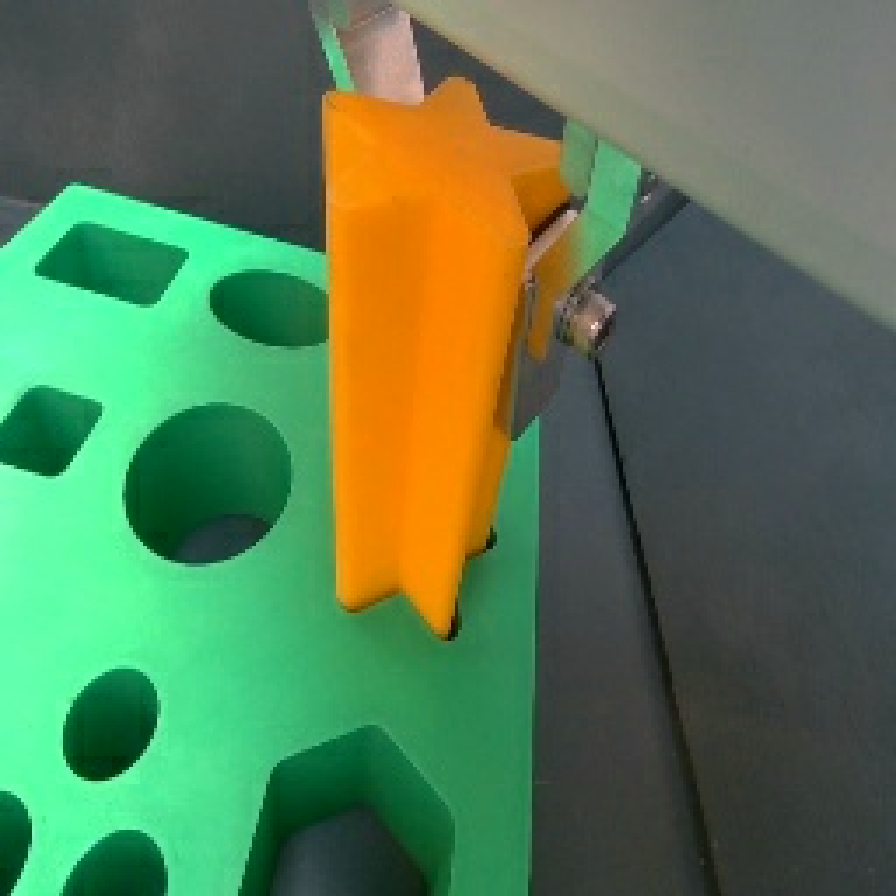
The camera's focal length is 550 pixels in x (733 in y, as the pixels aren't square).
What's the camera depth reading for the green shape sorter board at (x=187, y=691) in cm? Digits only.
14.1

